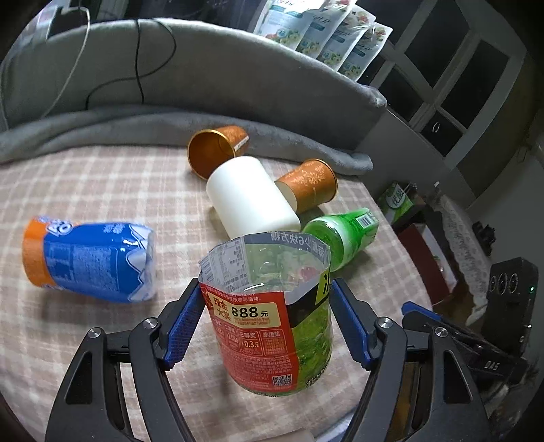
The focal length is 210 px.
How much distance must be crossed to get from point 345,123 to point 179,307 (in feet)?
1.499

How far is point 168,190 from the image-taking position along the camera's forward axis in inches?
9.35

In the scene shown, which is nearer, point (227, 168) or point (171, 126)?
point (227, 168)

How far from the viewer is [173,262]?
18.8 centimetres

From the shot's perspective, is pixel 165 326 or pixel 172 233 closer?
pixel 165 326

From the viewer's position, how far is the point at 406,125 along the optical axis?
441 mm

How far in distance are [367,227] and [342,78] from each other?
0.287 meters

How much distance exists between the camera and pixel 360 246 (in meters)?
0.246

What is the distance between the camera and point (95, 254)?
0.343 ft

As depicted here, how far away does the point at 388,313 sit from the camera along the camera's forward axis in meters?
0.248

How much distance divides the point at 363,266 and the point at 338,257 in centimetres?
10.2

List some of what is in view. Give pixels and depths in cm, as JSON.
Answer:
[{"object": "checked blanket", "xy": [101, 190], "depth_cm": 19.3}, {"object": "white cup", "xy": [252, 200], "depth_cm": 18.8}, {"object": "grey rolled blanket", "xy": [135, 122], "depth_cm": 23.4}, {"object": "green bottle cup", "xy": [343, 234], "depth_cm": 21.3}]

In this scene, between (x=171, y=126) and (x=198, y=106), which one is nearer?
(x=171, y=126)

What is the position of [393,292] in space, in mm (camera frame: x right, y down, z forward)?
(199, 105, 279)

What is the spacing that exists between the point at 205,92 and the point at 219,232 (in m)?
0.223

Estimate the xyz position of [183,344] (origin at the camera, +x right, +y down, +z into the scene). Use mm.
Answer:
(-38, 53, 78)

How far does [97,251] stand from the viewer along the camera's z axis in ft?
0.347

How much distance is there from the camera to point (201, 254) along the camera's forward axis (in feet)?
0.678
